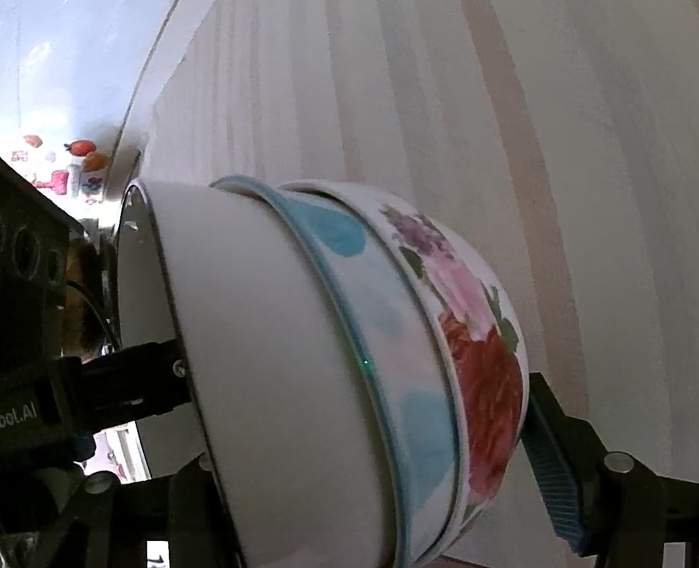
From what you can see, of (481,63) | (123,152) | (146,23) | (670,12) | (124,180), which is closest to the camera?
(670,12)

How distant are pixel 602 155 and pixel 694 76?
37 millimetres

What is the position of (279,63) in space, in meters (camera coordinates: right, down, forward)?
(-0.048, -0.135, 0.230)

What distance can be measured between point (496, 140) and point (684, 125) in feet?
0.20

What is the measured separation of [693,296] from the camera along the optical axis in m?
0.08

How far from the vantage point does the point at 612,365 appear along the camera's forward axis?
0.10 m

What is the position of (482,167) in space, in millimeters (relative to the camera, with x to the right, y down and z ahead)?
(43, -39, 129)

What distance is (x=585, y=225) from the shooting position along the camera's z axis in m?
0.10

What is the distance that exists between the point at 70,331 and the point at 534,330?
701 millimetres

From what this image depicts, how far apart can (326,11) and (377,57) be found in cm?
6.1

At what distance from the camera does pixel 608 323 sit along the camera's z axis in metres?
0.10

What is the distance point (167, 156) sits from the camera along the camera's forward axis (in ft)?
1.48

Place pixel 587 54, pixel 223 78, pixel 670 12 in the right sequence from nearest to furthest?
pixel 670 12
pixel 587 54
pixel 223 78

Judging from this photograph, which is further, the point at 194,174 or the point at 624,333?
the point at 194,174

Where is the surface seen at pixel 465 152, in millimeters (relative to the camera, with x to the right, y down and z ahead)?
(39, -45, 134)

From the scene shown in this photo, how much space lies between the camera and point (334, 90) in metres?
0.19

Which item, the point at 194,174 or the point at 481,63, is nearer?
the point at 481,63

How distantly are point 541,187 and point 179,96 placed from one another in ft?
1.44

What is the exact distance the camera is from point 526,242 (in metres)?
0.12

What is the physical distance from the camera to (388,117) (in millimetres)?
161

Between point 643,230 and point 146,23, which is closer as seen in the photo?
point 643,230

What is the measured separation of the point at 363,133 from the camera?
0.571ft

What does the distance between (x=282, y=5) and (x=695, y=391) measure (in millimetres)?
295
